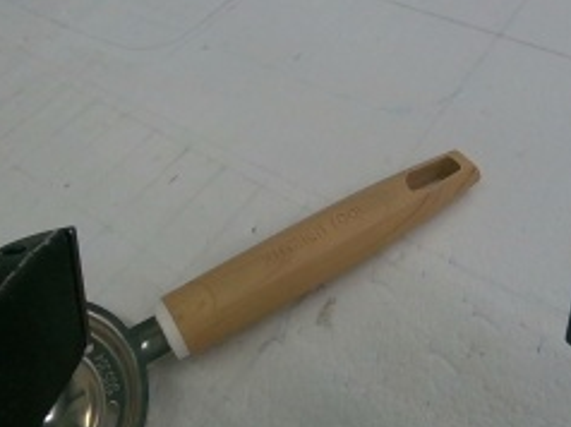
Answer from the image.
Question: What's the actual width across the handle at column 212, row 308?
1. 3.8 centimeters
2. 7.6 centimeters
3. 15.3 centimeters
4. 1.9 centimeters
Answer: 4.

